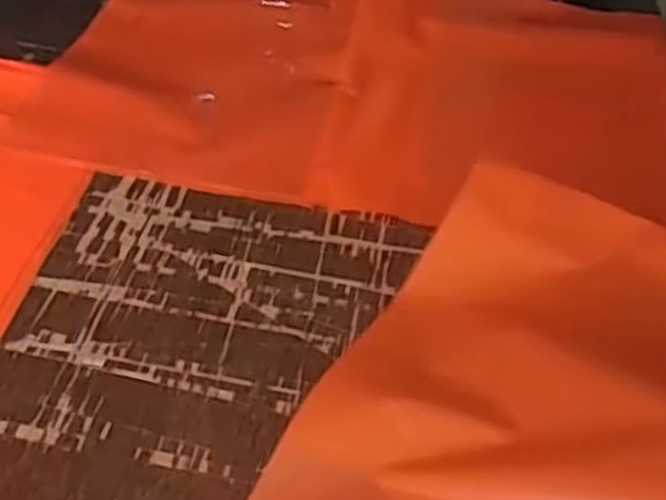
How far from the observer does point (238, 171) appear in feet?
1.895

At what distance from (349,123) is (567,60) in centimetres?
22.8

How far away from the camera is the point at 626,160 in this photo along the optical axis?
629 mm

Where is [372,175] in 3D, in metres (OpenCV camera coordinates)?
(0.028, -0.055, 0.591)

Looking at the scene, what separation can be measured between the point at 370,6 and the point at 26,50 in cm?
30.7

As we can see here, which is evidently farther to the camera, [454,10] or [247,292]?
[454,10]

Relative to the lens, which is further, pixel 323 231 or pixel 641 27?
pixel 641 27

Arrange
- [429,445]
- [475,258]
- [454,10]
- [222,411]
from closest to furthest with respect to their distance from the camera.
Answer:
[429,445]
[222,411]
[475,258]
[454,10]

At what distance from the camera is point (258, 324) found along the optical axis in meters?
0.465

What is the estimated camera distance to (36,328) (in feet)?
1.464

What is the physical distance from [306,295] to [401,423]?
124mm

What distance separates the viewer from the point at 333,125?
0.621 meters

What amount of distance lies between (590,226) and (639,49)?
13.77 inches

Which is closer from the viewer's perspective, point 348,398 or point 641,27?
point 348,398

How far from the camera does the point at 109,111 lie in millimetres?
611

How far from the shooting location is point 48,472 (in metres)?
0.382

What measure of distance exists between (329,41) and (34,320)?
0.374m

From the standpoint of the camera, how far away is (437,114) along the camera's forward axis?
0.656 m

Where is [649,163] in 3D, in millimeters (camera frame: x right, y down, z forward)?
(243, -67, 625)

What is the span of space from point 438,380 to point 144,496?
15.2 cm

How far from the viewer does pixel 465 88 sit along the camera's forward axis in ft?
2.232

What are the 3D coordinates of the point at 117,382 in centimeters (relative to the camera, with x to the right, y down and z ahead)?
(-11.5, 7.0, 42.5)

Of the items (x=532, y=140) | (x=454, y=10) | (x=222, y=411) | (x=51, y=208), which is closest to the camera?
(x=222, y=411)
